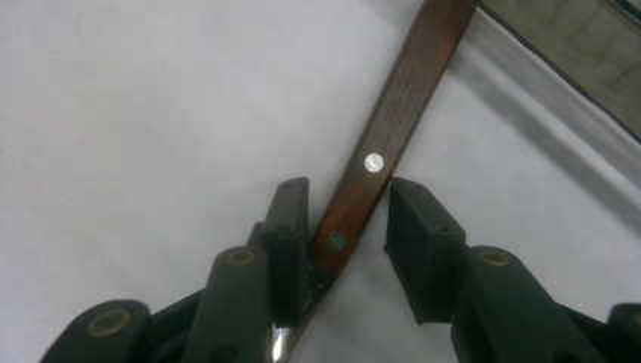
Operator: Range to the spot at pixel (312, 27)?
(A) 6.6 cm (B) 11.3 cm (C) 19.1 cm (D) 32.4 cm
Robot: B
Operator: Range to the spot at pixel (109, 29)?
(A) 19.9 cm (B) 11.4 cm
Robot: B
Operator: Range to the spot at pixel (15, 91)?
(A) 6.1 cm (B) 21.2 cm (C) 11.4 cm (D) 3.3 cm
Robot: C
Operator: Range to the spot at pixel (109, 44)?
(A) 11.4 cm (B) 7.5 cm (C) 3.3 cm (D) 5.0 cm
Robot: A
